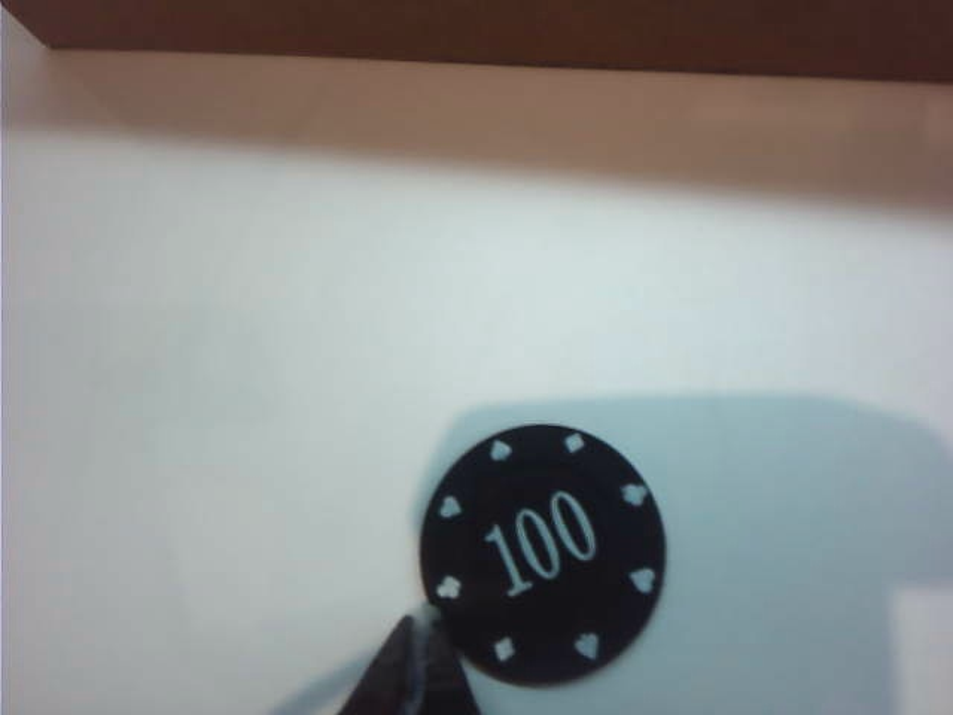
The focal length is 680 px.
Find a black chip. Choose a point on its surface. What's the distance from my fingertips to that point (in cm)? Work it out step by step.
Where the fingertips would meet: pixel (421, 619), depth ≈ 9.6 cm
Black chip: pixel (544, 536), depth ≈ 10.2 cm
Forward = object depth − fingertip depth = 10.2 − 9.6 = 0.6 cm
Right of the fingertips ≈ 1.8 cm
Down from the fingertips ≈ -1.0 cm
Total distance = √(forward² + right² + down²) = √(0.6² + 1.8² + (-1.0)²) = 2.1 cm
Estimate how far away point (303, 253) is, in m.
0.139
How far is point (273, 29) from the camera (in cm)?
15.5
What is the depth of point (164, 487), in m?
0.128
